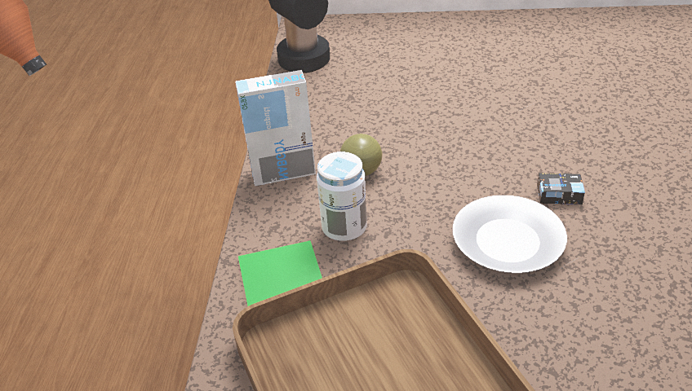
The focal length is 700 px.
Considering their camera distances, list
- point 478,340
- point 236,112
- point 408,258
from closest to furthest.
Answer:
point 478,340 → point 408,258 → point 236,112

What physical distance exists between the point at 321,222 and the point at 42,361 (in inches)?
48.53

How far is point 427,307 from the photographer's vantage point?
0.895m

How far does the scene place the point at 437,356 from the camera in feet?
2.747

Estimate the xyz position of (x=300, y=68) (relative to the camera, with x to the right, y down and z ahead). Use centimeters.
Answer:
(-8.7, -24.5, 135.0)

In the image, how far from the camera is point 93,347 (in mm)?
1894

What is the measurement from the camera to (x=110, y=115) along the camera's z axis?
2.765 meters

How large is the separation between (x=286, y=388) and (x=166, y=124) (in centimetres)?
204.3

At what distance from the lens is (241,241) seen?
1011 mm

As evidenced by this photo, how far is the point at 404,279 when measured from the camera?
3.063 ft

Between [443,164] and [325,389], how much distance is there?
1.486 ft

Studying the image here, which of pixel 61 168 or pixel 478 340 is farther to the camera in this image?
pixel 61 168

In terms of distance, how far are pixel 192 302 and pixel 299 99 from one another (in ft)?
3.715

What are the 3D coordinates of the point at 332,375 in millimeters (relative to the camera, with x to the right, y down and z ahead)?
(-16, 213, 824)

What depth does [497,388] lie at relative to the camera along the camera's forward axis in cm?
79.9

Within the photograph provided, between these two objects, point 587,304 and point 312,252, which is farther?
point 312,252

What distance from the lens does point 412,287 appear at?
36.29 inches
